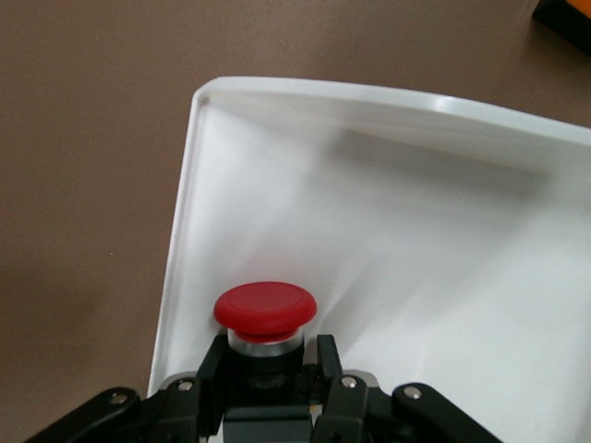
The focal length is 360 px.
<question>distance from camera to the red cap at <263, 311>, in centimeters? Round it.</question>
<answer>approx. 13 centimeters</answer>
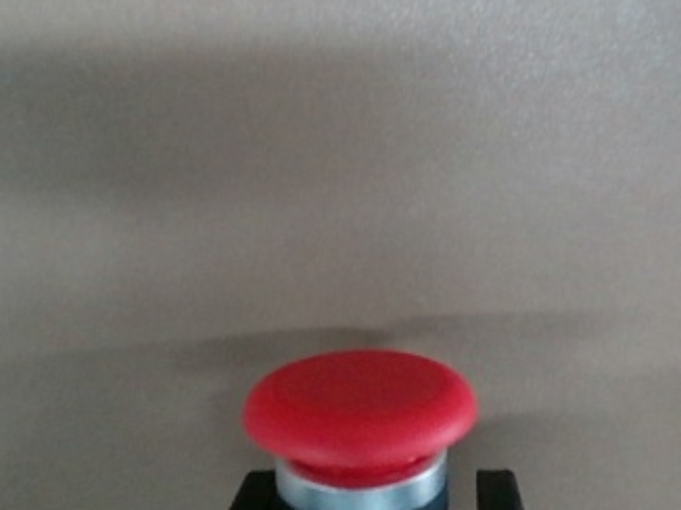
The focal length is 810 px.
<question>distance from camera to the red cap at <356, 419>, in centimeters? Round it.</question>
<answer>approx. 13 centimeters</answer>
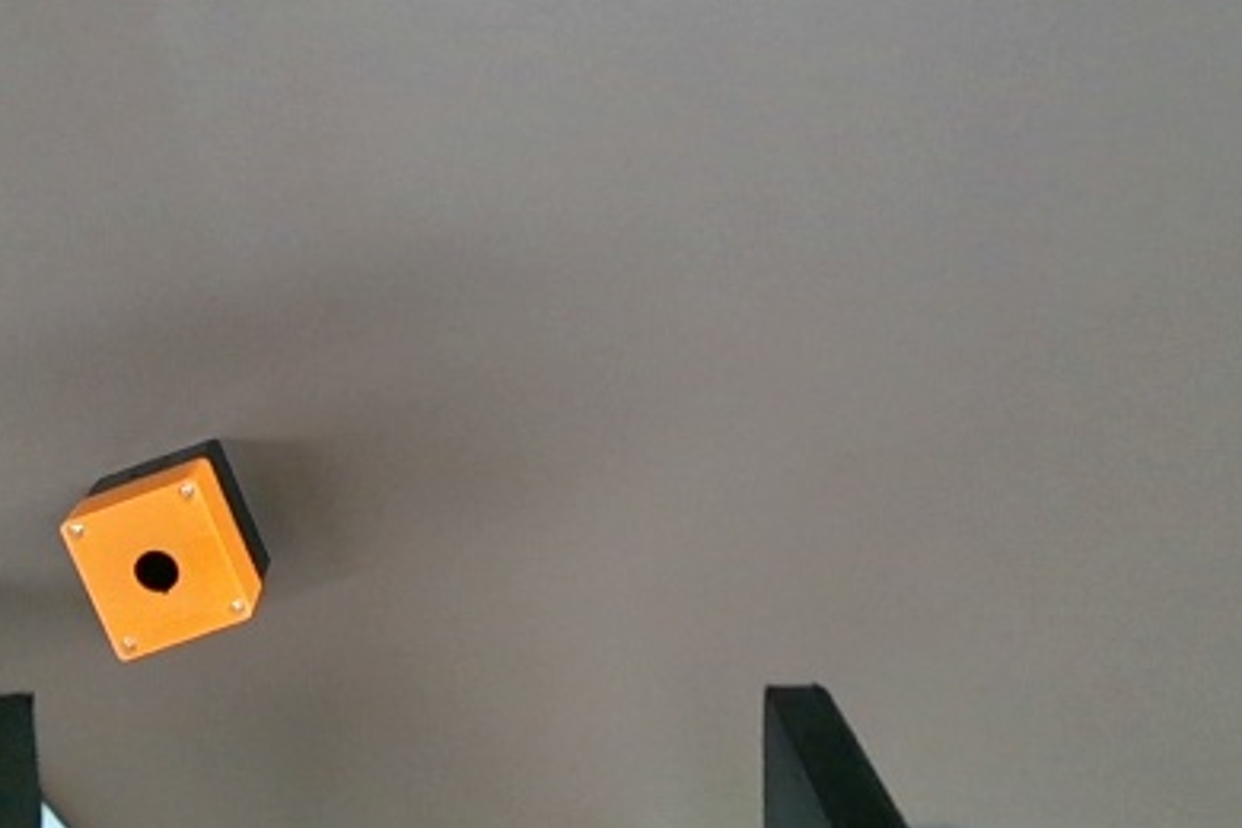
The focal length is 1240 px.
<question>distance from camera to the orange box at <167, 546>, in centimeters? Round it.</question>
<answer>approx. 60 centimeters</answer>
